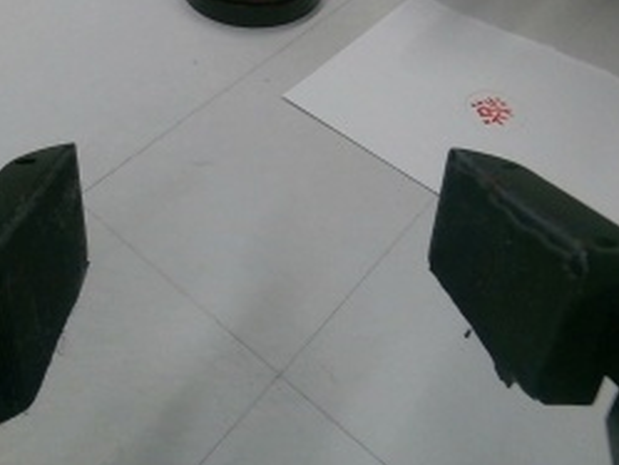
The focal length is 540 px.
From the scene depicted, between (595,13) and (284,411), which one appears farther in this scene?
(595,13)

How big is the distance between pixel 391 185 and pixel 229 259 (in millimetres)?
67

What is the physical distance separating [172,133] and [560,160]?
0.484ft

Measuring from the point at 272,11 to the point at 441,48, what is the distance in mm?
77

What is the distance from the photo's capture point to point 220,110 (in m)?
0.213

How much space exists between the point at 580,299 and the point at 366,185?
0.121 m

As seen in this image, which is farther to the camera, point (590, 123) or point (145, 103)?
point (590, 123)

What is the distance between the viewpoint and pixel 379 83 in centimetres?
23.3

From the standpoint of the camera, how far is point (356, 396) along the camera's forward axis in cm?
15.5

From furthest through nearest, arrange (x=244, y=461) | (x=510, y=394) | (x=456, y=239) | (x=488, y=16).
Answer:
(x=488, y=16) → (x=510, y=394) → (x=244, y=461) → (x=456, y=239)

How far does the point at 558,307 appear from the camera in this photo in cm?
8.6

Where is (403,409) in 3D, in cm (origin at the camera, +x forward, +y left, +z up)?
(15.5, -2.5, -4.9)

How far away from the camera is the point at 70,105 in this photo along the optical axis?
8.00 inches

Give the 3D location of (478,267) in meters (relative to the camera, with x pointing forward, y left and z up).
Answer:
(0.105, -0.030, -0.006)

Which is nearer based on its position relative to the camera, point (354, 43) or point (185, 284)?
point (185, 284)

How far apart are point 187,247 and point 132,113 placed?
2.66 inches

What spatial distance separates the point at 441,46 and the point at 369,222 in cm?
10.9

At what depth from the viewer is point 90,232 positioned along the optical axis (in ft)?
0.562

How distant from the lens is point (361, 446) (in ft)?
0.483

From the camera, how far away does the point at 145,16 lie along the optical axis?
0.241m

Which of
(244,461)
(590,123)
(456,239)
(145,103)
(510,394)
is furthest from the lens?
(590,123)

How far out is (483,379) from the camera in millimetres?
164

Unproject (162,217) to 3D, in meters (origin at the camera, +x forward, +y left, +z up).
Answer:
(0.179, 0.050, 0.005)
